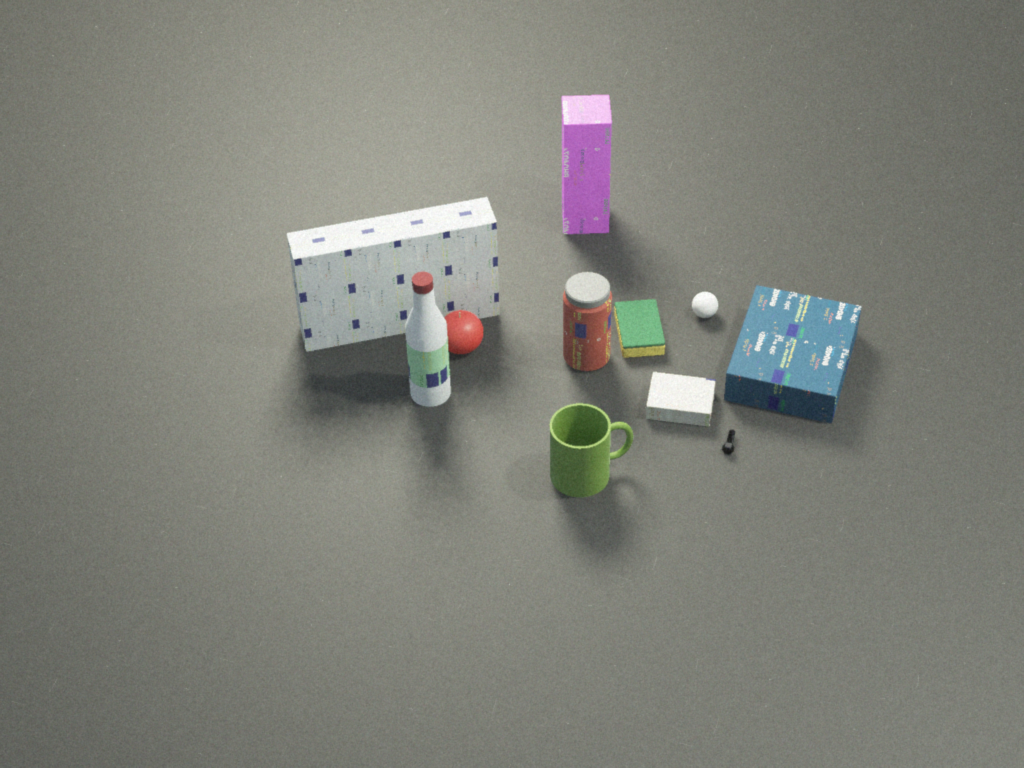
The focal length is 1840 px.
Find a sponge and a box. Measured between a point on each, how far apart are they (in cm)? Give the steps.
Sponge: at (639, 328), depth ≈ 281.2 cm
Box: at (680, 399), depth ≈ 270.1 cm
Gap across the image ≈ 12.0 cm
Depth gap = 281.2 - 270.1 = 11.1 cm
Total distance = √(gap across the image² + depth gap²) = √(12.0² + 11.1²) = 16.3 cm
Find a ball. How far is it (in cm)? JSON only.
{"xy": [705, 305], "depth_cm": 283.3}
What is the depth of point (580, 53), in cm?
335.3
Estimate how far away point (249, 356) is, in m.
2.822
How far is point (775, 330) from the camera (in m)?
2.756
